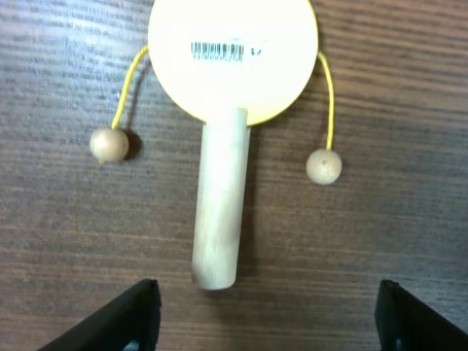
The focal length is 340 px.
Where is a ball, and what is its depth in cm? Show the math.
Pixel: (325, 163)
Opposite edges: (307, 167), (342, 167)
Size in the image = 342 - 307 = 35 px
Actual size ≈ 1.2 cm
Depth = focal length * actual size / size in the image = 340 * 1.2 / 35 = 11.7 cm
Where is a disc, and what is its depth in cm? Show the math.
Pixel: (234, 38)
Opposite edges: (150, 58), (316, 58)
Size in the image = 316 - 150 = 166 px
Actual size ≈ 5.0 cm
Depth = focal length * actual size / size in the image = 340 * 5.0 / 166 = 10.2 cm
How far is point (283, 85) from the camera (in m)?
0.10
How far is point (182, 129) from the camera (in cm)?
11.7
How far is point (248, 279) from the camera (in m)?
0.13
